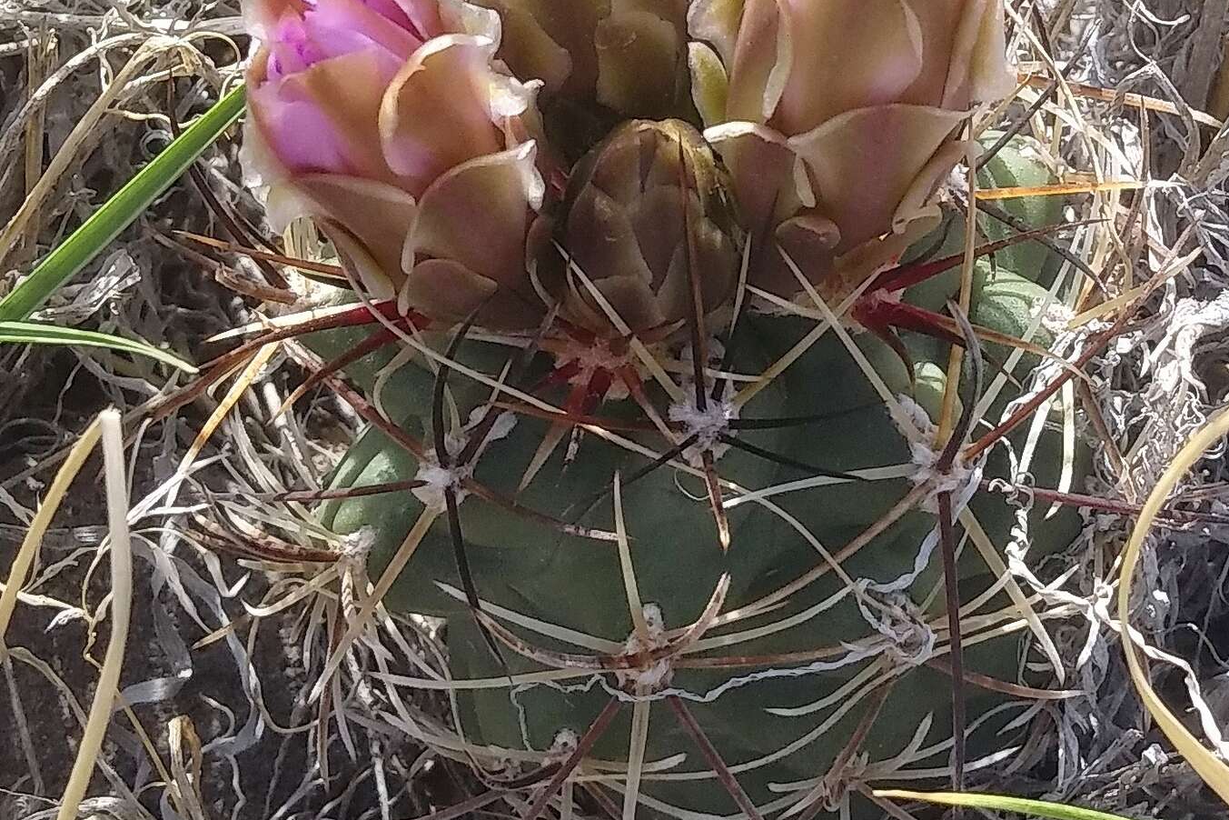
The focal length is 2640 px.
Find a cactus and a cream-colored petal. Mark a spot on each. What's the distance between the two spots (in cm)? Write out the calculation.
Cactus: pixel (685, 310), depth ≈ 25.6 cm
Cream-colored petal: pixel (878, 165), depth ≈ 24.9 cm
Difference in the image plane ≈ 2.3 cm
Depth difference = 25.6 - 24.9 = 0.7 cm
Straight-line distance = √(difference in the image plane² + depth difference²) = √(2.3² + 0.7²) = 2.4 cm
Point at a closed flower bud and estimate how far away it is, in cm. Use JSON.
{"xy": [853, 47], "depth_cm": 24.1}
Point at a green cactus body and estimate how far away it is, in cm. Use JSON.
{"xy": [784, 571], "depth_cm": 27.5}
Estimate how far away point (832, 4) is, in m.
0.24
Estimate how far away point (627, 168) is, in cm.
25.0
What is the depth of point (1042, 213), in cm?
29.5
